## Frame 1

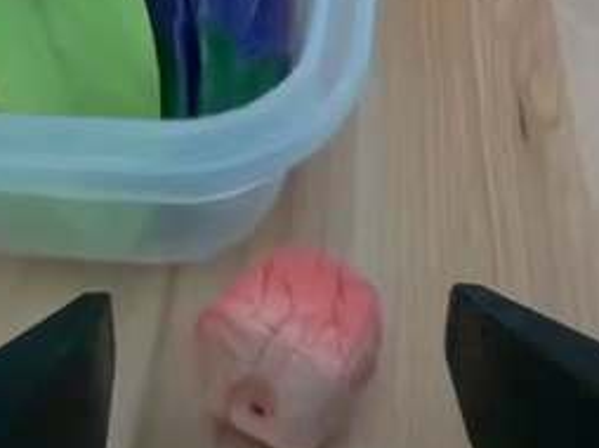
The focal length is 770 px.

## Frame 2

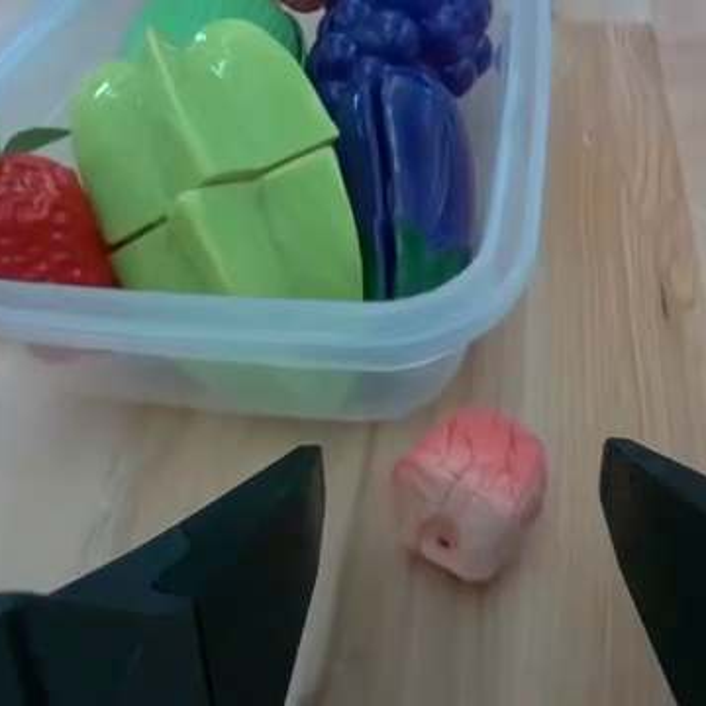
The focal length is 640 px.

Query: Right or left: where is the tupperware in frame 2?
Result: Left
